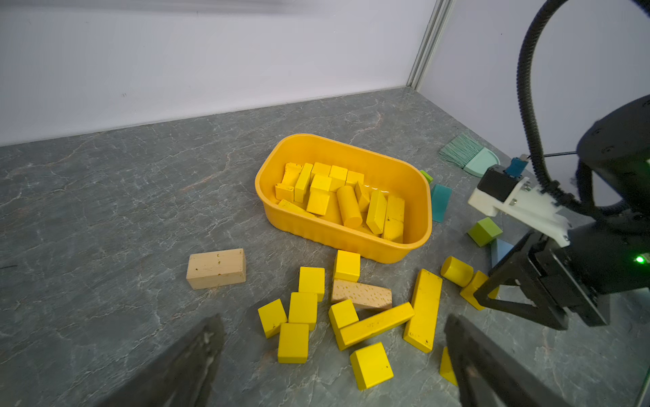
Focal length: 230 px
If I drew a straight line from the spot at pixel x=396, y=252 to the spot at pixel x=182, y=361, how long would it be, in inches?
9.9 inches or so.
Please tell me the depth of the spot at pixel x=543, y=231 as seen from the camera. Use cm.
The camera is 21.1 centimeters from the spot at pixel x=543, y=231.
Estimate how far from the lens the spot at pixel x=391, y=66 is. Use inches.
The camera is 27.9 inches from the spot at pixel x=391, y=66.
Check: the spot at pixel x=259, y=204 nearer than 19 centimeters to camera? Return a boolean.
false
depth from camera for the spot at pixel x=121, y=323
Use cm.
Approximately 24.3 centimeters.
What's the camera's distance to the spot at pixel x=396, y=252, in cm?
Roughly 28.5 centimeters from the viewpoint.
